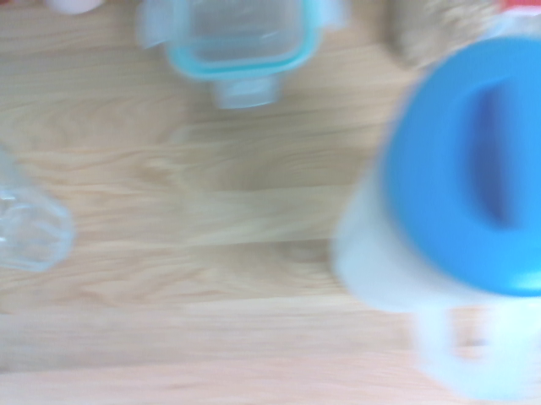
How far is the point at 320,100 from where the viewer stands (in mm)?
502

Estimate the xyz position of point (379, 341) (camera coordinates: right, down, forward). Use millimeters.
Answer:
(94, 125, 449)

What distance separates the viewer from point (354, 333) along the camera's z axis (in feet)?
1.479

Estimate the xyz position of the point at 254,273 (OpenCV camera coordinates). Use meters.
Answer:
(-0.015, 0.069, 0.462)

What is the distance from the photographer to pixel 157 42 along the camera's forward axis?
504mm

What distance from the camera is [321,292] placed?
1.506 ft

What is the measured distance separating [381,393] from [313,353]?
0.216 ft

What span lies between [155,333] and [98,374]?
0.057 metres

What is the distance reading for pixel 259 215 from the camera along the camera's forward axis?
1.557 feet

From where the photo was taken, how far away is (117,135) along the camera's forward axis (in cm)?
49.2

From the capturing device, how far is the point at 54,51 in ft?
1.680

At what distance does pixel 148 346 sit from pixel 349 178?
0.236 m

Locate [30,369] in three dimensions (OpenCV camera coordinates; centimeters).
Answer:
(-20.6, 14.7, 44.0)

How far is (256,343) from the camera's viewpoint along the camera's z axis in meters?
0.448

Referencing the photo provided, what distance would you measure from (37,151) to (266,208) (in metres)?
0.222

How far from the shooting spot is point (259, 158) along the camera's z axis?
488mm

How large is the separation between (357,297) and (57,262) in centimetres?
26.9

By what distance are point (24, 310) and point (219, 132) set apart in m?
0.234
